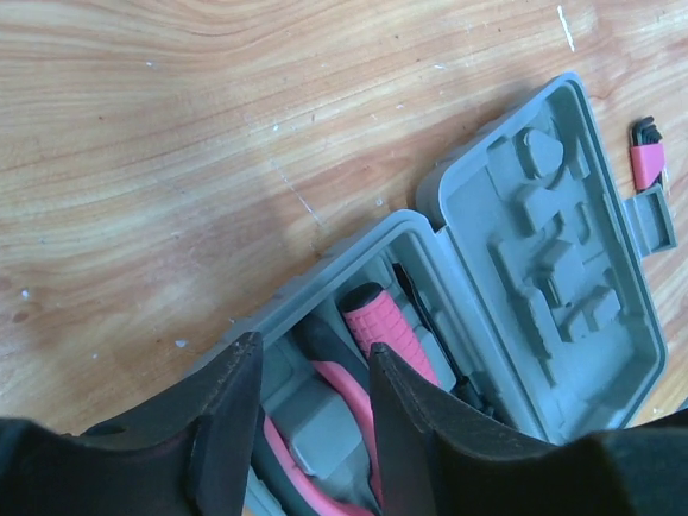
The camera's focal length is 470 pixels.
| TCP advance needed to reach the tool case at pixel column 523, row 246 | 0.10 m |
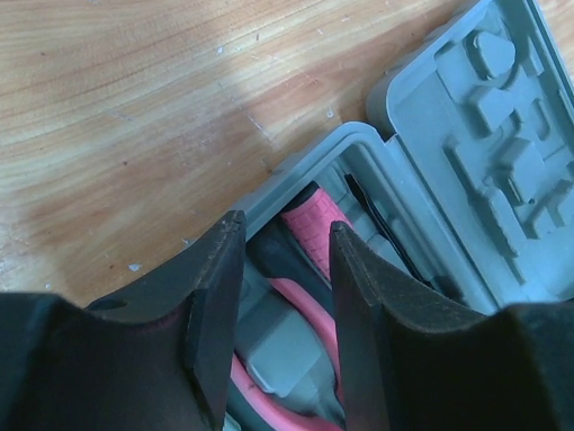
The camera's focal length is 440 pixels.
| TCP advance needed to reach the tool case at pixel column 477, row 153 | 0.08 m |
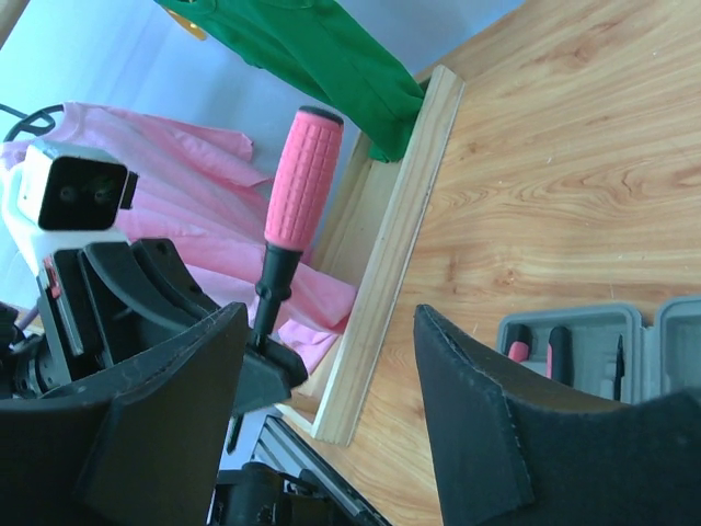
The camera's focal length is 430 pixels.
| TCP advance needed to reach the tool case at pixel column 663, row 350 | 0.05 m |
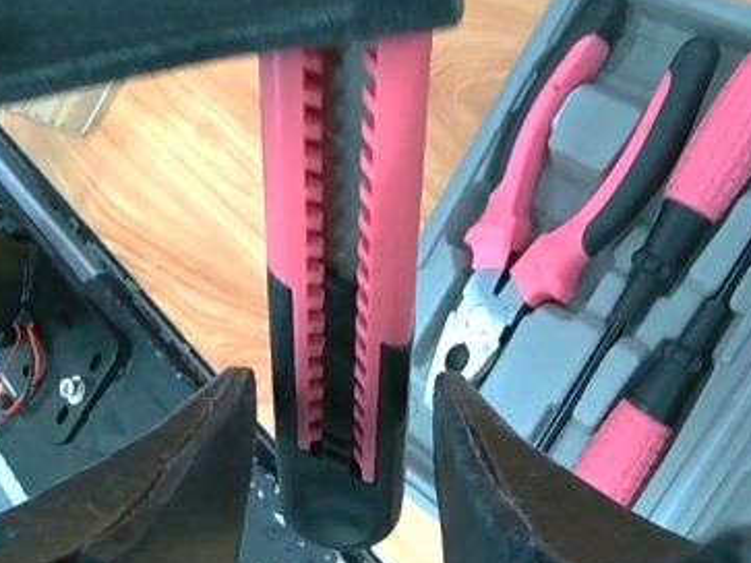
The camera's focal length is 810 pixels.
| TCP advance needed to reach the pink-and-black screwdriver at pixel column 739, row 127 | 0.12 m |
